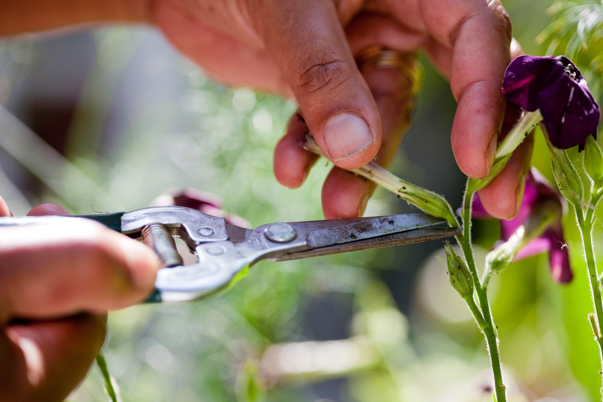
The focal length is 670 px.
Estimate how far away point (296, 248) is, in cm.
18.2
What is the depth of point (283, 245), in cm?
18.1
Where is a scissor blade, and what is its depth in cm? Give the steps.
Location: (373, 243)
Opposite edges: (268, 260), (460, 231)
Size in the image = √((460 - 268)² + (260 - 231)²) = 194 px
Real size ≈ 5.5 cm
Distance from the camera = focal length · real size / size in the image = 670 · 5.5 / 194 = 19.0 cm
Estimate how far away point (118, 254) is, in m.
0.134
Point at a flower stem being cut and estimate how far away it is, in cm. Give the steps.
Location: (397, 187)
Opposite edges: (306, 140), (457, 222)
Size in the image = √((457 - 306)² + (222 - 140)²) = 172 px
Real size ≈ 5.2 cm
Distance from the camera = focal length · real size / size in the image = 670 · 5.2 / 172 = 20.3 cm
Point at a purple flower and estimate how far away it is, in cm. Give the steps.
Location: (550, 234)
Opposite edges: (526, 177), (569, 281)
Size in the image = √((569 - 526)² + (281 - 177)²) = 113 px
Real size ≈ 3.6 cm
Distance from the camera = focal length · real size / size in the image = 670 · 3.6 / 113 = 21.3 cm
